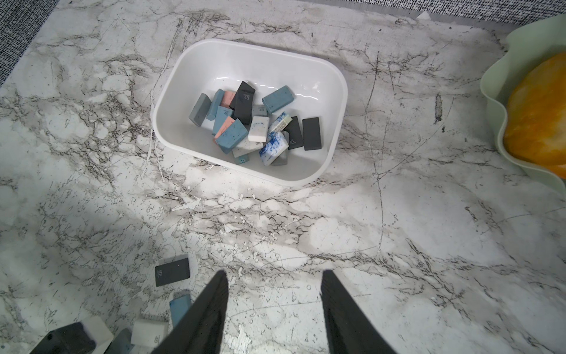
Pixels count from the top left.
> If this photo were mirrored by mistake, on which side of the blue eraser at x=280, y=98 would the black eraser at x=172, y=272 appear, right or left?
right
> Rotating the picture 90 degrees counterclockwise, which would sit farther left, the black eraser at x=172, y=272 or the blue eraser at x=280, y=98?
the blue eraser
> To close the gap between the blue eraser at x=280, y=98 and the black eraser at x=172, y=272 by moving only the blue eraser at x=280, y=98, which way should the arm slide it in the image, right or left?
left
